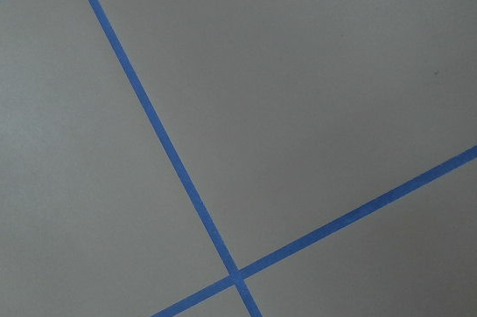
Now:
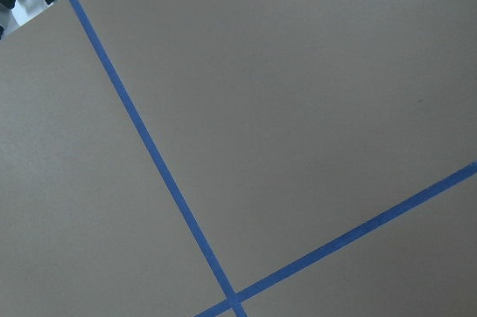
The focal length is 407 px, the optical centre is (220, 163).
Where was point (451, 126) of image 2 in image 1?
[468, 99]
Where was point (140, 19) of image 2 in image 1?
out of view
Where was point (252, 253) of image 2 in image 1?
[257, 229]
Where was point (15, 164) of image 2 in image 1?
[10, 133]
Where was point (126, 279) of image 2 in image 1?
[125, 254]
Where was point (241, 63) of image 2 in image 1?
[249, 30]
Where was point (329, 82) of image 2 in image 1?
[342, 51]
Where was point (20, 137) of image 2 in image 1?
[16, 105]
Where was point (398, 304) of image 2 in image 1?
[407, 283]
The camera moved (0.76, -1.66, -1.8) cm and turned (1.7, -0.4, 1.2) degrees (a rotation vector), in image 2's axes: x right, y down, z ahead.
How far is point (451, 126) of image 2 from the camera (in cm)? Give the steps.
In image 1: (468, 99)
Lens distortion: small
Corrected for the turn = (468, 99) rotated by (-1.7, 0.4, -1.2) degrees = (470, 106)
Shift in y = 106 - 126 = -20 px
Pixels from centre = 106 - 163 = -57 px
Depth = (focal length × move down - pixels from centre × move ahead) / shift = (407 × (-1.66) - (-57) × (-1.8)) / (-20) = (-675.62 - 102.6) / (-20) = -778.22 / (-20) = 38.9 cm
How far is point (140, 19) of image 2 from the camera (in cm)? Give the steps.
In image 1: out of view, so can't triangulate
Estimated depth ≈ 46.0 cm
